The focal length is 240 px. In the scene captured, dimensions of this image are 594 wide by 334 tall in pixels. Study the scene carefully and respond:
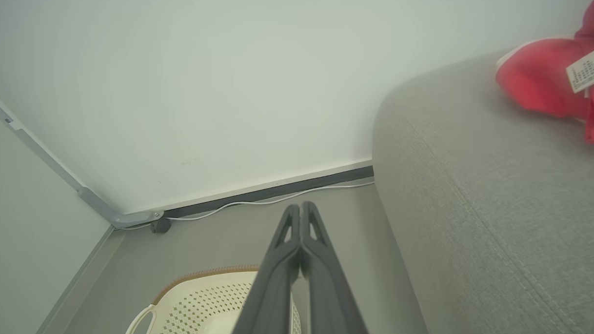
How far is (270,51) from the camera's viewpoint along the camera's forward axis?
0.59 meters

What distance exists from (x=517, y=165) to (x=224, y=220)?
2.618 ft

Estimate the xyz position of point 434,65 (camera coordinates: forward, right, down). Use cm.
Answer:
(60.3, 33.5, -24.9)

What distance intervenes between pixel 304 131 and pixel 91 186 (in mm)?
793

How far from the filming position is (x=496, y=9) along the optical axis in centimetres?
52.8

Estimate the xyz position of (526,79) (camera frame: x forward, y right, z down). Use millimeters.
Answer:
(245, 236, -90)

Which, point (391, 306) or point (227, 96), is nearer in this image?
point (391, 306)

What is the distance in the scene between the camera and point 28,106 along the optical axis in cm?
66.3

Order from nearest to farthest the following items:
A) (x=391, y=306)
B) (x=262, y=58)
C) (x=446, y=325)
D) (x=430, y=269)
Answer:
(x=446, y=325)
(x=430, y=269)
(x=391, y=306)
(x=262, y=58)

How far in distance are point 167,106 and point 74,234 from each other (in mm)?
547

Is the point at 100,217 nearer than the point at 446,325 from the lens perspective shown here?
No

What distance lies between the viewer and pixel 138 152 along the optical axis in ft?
2.50

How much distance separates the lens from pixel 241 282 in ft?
1.56

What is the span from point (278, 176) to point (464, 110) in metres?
0.59

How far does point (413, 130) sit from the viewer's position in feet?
1.16

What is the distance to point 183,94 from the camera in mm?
653

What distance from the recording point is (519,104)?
0.25 m

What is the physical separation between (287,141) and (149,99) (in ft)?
1.28

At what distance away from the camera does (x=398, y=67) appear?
611mm

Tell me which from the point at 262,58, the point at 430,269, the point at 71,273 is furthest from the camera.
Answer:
the point at 71,273

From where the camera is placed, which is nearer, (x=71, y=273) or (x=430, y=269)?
(x=430, y=269)

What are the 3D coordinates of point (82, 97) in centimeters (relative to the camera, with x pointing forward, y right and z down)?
(65.5, -58.8, -19.0)

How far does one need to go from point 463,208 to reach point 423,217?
6.1 cm
